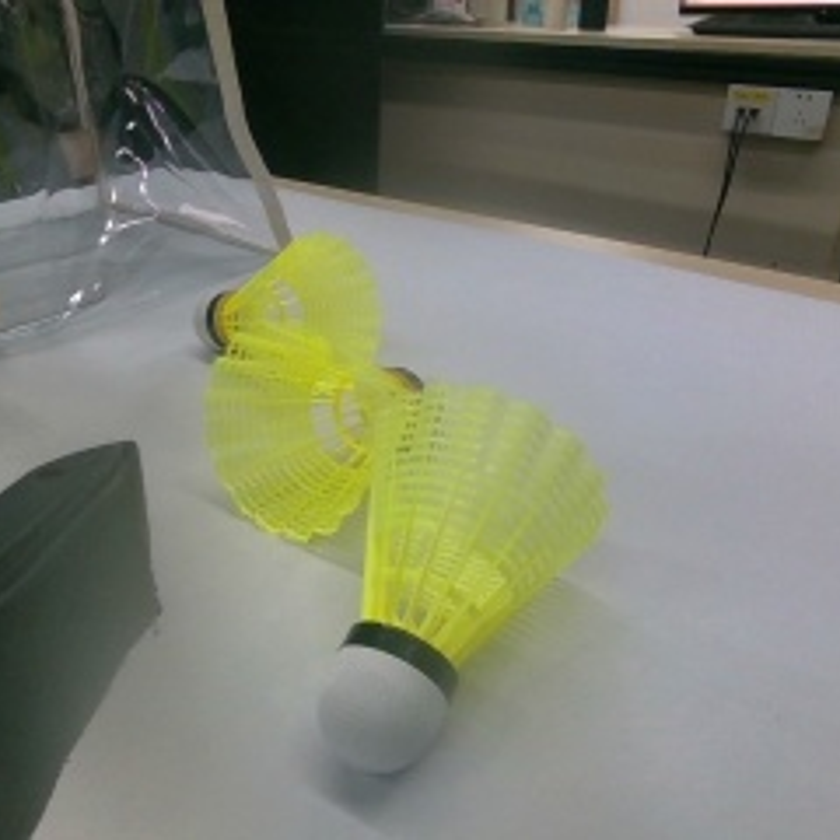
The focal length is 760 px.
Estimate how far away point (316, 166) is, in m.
1.394
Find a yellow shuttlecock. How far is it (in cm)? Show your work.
Location: (488, 481)
Edge pixels: (435, 735), (506, 396)
Size in pixels = sqrt((506 - 435)**2 + (735 - 396)**2) = 346 px
Physical size ~ 7.6 cm
Depth = focal length * physical size / size in pixels = 760 * 7.6 / 346 = 16.7 cm
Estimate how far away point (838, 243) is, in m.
1.383
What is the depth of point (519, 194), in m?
1.717
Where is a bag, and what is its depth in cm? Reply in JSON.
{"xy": [82, 148], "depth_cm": 39.6}
